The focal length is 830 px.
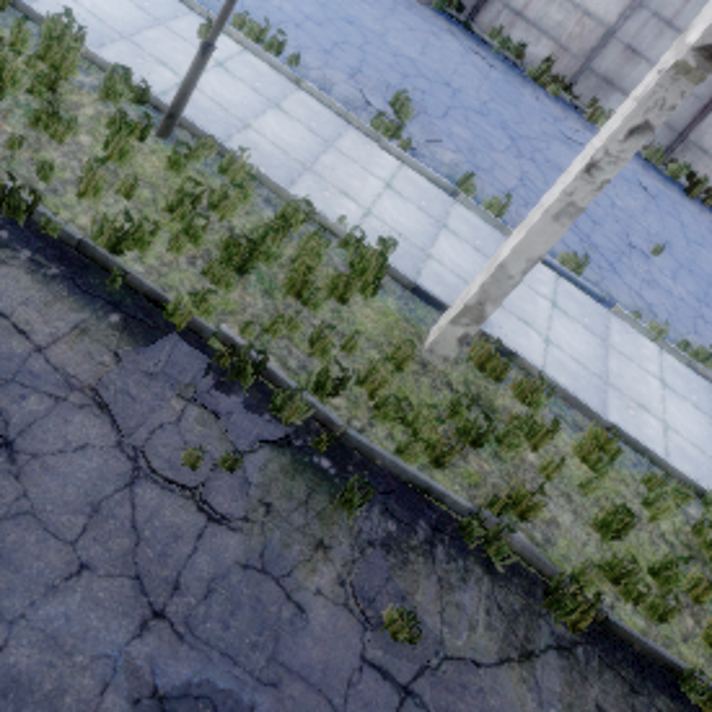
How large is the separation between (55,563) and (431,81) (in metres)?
12.6

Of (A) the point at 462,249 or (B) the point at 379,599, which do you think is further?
(A) the point at 462,249

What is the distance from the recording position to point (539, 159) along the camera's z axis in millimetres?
16065

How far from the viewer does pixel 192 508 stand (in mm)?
6578

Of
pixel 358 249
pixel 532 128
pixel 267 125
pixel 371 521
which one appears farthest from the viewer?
pixel 532 128

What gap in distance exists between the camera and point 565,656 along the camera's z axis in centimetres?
767

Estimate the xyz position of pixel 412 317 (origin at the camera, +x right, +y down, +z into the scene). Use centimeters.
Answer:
(70, -52, 992)

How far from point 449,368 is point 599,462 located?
202 cm

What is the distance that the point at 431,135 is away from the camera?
45.3 feet

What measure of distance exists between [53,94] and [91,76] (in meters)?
0.83

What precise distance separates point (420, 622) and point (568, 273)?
7.59 meters

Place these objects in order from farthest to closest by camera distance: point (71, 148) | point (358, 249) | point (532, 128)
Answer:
1. point (532, 128)
2. point (358, 249)
3. point (71, 148)

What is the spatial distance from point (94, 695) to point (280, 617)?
1.46 meters

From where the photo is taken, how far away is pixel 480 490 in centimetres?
851

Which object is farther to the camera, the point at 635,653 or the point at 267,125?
the point at 267,125

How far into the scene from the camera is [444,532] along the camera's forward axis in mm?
7862

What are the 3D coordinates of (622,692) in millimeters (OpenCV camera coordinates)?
(2380, 2916, 7756)

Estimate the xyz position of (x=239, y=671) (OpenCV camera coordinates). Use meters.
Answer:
(-0.78, 2.08, 5.96)

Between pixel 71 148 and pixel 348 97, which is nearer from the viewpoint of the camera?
pixel 71 148

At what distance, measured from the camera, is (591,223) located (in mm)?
15159

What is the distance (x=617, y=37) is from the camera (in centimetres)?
1925

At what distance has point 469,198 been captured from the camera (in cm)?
1271

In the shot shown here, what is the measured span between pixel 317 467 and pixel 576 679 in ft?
9.45
